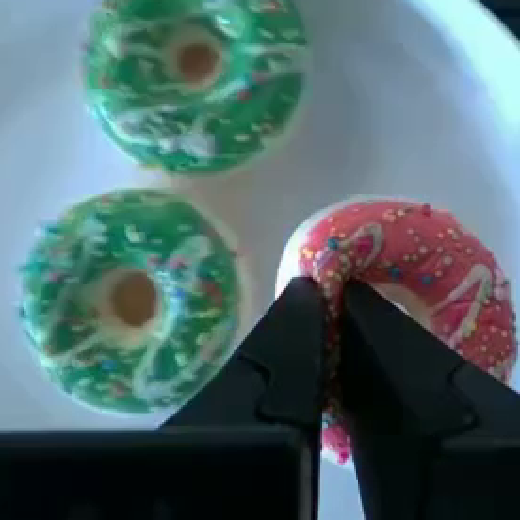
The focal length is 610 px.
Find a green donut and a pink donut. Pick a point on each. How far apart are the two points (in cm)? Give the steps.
Green donut: at (198, 360), depth ≈ 12.6 cm
Pink donut: at (436, 287), depth ≈ 10.7 cm
Gap across the image ≈ 4.8 cm
Depth gap = 12.6 - 10.7 = 1.9 cm
Distance = √(gap across the image² + depth gap²) = √(4.8² + 1.9²) = 5.2 cm
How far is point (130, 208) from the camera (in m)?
0.127
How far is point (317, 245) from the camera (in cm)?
10.7
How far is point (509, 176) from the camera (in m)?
0.127
